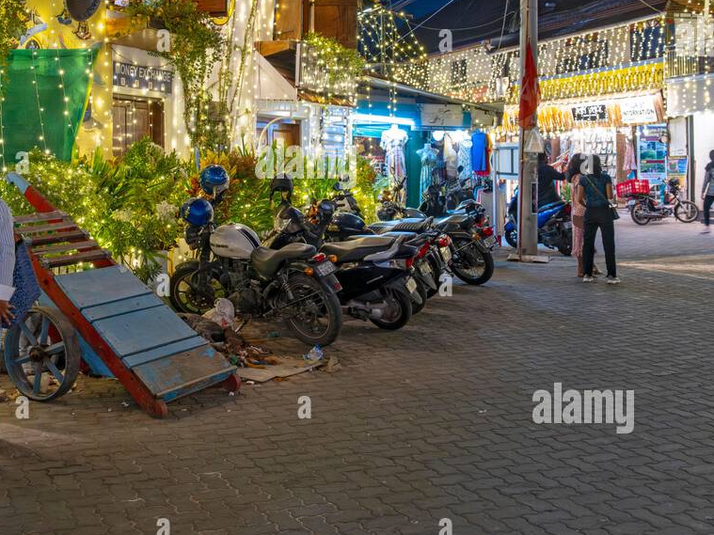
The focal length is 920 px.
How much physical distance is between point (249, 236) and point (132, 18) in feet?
11.8

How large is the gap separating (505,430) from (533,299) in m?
5.79

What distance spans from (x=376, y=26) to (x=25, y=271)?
16569 millimetres

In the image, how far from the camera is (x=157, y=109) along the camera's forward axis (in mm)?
12674

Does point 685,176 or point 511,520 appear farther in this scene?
point 685,176

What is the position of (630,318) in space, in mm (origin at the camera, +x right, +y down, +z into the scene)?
(3044, 555, 10480)

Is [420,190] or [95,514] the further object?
[420,190]

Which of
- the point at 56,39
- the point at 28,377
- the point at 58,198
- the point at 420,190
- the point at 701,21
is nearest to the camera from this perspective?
the point at 28,377

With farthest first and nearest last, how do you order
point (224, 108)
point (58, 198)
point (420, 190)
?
point (420, 190)
point (224, 108)
point (58, 198)

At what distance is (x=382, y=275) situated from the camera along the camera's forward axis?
9437 mm

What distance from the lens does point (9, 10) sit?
8.41 meters

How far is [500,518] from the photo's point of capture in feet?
15.4

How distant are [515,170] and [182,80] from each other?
7.46 m

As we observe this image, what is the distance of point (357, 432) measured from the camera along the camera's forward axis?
20.2 ft

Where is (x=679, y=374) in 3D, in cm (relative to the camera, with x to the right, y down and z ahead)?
(265, 87, 781)

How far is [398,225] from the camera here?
11.6 metres

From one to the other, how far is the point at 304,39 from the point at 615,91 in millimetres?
18357

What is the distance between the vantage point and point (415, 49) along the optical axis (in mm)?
39854

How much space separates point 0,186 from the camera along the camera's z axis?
26.8 ft

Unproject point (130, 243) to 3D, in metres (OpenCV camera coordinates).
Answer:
(-2.33, -0.24, 9.33)

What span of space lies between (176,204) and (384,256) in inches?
96.5

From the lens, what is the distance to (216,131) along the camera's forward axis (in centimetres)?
1338

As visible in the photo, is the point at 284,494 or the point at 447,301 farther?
the point at 447,301
